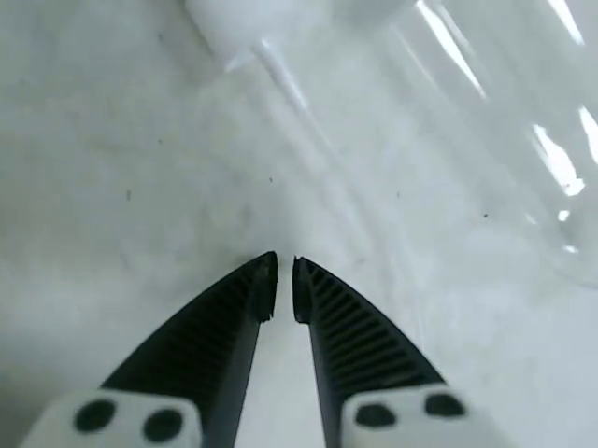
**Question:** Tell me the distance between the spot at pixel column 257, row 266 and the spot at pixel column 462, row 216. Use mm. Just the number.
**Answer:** 78

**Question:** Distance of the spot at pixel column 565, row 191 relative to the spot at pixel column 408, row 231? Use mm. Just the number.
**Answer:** 61

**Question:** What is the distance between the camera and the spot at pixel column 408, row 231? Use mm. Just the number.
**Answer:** 152

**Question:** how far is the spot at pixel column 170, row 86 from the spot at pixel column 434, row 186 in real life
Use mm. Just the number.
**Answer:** 92

